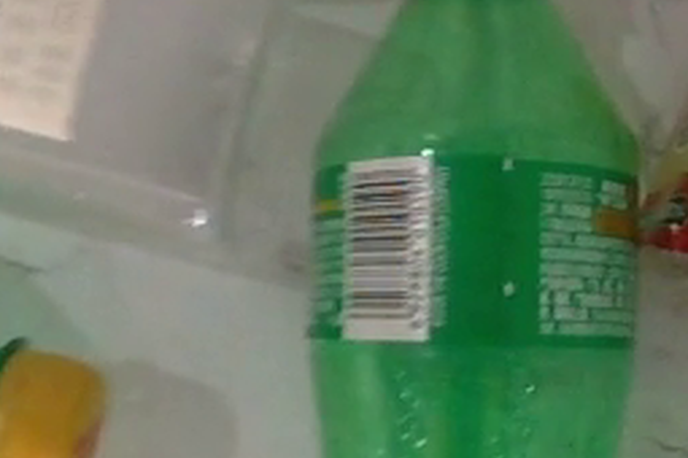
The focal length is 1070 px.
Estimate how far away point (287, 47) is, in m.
0.238
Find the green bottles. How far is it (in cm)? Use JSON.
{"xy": [468, 410], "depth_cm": 17.9}
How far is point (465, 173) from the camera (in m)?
0.176
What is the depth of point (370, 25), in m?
0.237
